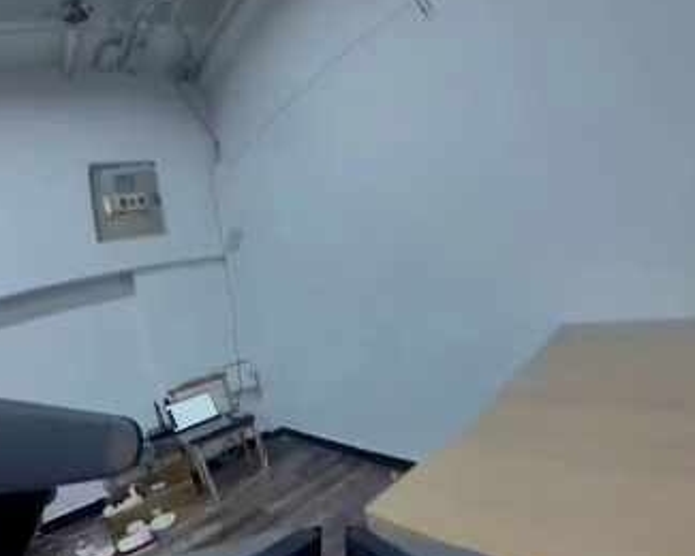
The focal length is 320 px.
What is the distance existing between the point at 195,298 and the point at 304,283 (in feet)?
3.002

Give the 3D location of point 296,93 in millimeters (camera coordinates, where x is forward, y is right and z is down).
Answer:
(1758, -267, -1025)

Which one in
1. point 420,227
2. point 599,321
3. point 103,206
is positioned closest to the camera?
point 599,321

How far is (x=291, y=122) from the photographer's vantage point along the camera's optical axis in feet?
5.915

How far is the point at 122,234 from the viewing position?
1.931m

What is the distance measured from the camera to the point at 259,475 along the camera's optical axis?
168.0 cm

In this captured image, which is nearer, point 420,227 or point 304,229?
point 420,227

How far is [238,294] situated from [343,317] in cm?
109.4

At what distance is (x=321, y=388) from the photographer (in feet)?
6.038

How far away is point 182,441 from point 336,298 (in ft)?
3.680

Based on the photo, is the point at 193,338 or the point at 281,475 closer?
the point at 281,475

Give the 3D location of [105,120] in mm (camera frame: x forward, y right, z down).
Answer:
(1945, -1618, -1190)

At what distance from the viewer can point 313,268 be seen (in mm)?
1790

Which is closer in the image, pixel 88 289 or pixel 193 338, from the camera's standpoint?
pixel 88 289

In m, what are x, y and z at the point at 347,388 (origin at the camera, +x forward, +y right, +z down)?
(1.695, 0.002, 0.595)

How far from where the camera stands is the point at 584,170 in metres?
0.897

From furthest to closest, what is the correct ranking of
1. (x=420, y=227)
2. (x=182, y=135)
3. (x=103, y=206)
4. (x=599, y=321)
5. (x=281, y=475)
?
(x=182, y=135)
(x=103, y=206)
(x=281, y=475)
(x=420, y=227)
(x=599, y=321)

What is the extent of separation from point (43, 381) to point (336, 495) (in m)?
1.900

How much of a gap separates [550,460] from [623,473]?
0.268ft

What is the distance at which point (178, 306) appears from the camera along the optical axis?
2.122 m

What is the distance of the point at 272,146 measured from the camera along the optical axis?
6.372 ft

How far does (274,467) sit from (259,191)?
1.759 metres

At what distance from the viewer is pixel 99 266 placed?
1792mm
